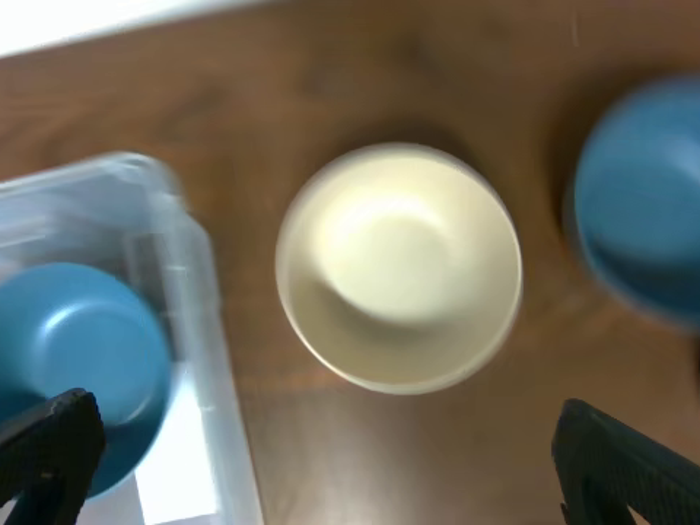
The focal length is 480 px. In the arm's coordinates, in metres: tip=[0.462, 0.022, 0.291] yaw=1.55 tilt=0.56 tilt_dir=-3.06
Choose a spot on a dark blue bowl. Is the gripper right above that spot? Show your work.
Dark blue bowl: at (683, 177)
Where the gripper would land: (345, 352)
Offset right in the picture ≈ 0.274 m
Offset up in the picture ≈ 0.141 m
Picture right, in the arm's axes = (cos(yaw), sin(yaw)) = (cos(1.55), sin(1.55)) = (0.021, 1.000)
Picture up, in the arm's axes = (-sin(yaw), cos(yaw)) = (-1.000, 0.021)
Move = offset right · picture right + offset up · picture up = 0.274 · (0.021, 1.000) + 0.141 · (-1.000, 0.021) = (-0.135, 0.277) m
Target = tip + move = (0.462, 0.022) + (-0.135, 0.277) = (0.327, 0.299) m
Length of the move = √((-0.135)² + 0.277²) = 0.308 m
Lined up (within 0.02 m)? 0.308 ≥ 0.02, so no
